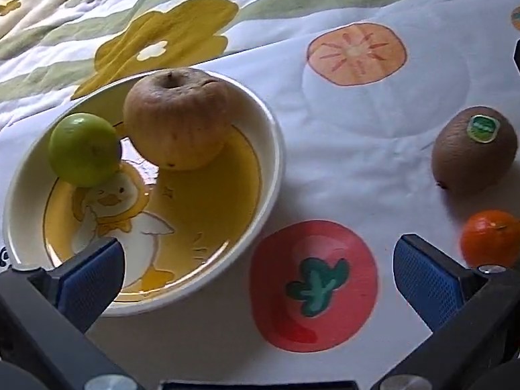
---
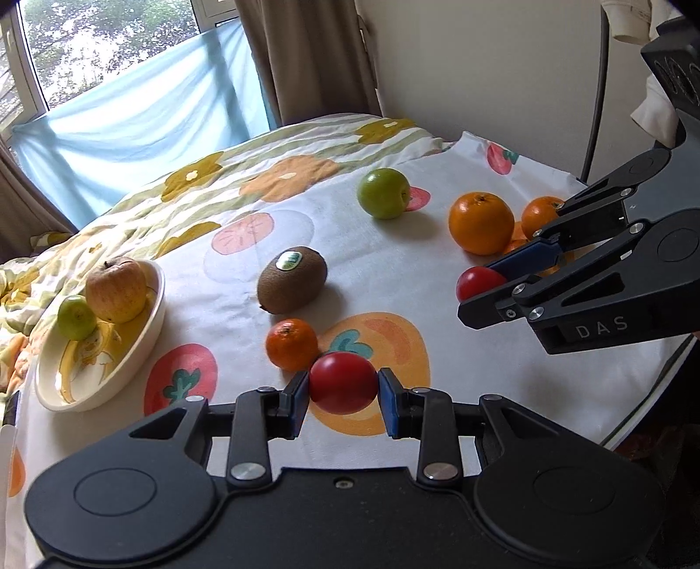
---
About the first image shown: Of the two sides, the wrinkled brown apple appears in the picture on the left.
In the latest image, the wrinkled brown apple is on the left.
